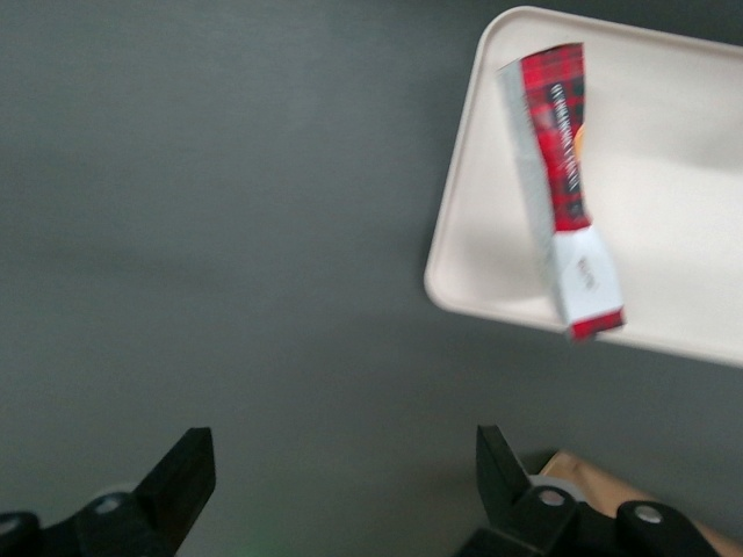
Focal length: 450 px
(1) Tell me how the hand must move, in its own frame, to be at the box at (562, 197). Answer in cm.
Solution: right: 14.1 cm; up: 8.6 cm; forward: 15.8 cm
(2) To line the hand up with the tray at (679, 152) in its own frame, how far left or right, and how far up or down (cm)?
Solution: right: 27.8 cm; up: 12.7 cm
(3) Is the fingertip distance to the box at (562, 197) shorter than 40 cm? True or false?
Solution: true
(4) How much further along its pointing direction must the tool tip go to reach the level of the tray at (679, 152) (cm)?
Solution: approx. 24.7 cm
